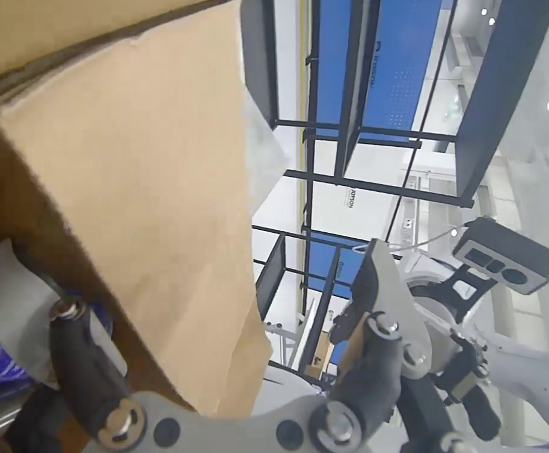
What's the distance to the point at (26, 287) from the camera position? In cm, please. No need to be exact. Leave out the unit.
7
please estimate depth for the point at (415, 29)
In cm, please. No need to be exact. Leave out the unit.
233
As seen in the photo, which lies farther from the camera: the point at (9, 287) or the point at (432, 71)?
point at (432, 71)
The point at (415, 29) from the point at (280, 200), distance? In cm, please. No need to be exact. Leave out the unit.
172
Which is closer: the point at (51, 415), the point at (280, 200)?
point at (51, 415)
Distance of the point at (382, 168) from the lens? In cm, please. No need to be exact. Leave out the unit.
321
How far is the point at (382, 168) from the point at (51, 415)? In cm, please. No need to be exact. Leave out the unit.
342
